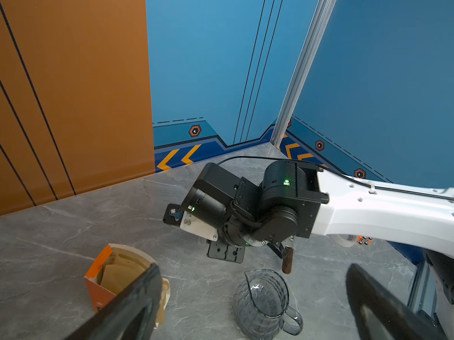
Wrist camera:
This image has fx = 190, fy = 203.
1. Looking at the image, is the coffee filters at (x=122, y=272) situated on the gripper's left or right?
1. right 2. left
2.
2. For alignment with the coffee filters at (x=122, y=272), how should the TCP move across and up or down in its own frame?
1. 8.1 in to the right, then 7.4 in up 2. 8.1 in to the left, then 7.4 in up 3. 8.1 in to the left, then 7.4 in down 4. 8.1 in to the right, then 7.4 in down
3.
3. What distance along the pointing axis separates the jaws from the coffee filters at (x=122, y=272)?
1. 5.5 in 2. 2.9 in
1.
